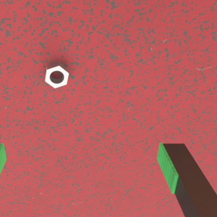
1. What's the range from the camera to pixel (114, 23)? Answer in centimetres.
20.7 cm
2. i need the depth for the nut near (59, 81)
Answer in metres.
0.220 m
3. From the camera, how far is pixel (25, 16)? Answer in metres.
0.189 m
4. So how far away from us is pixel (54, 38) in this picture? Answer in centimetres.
20.4 cm
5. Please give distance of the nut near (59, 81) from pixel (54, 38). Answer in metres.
0.038 m
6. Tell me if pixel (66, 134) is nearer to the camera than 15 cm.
No
